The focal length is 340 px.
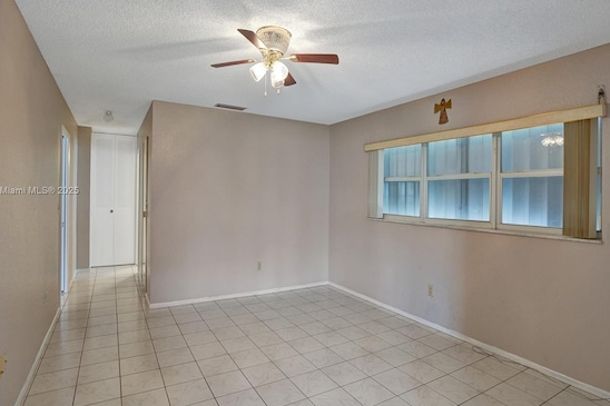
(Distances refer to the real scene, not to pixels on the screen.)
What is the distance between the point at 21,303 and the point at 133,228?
4.28 metres

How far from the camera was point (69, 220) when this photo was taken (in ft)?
15.4

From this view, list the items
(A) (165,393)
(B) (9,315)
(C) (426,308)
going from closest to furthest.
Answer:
1. (B) (9,315)
2. (A) (165,393)
3. (C) (426,308)

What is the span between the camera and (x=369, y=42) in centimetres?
240

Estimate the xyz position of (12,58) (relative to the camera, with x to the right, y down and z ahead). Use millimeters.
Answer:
(-1719, -852, 1904)

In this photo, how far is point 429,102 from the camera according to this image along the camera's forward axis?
3.72 m

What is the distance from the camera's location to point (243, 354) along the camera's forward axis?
2962 millimetres

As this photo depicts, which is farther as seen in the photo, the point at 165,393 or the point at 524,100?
the point at 524,100

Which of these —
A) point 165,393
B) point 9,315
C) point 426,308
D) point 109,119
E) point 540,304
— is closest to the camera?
point 9,315

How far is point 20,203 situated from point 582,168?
12.7ft

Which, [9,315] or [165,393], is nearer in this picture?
[9,315]

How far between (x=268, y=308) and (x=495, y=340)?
7.77ft

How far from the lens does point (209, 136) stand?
4.30 meters

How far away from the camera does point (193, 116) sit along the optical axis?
13.7ft

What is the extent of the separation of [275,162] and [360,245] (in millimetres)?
1653

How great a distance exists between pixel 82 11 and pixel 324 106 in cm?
271

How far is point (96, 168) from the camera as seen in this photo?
5.83m

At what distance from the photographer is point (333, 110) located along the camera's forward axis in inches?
173

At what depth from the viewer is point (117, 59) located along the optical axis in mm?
2665

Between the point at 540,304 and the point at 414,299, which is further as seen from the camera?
the point at 414,299

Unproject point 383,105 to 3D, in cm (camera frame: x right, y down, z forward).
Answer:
(95, -119, 412)

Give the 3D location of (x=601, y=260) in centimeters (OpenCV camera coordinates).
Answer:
(209, 40, 249)

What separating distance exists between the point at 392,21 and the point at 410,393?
2510mm
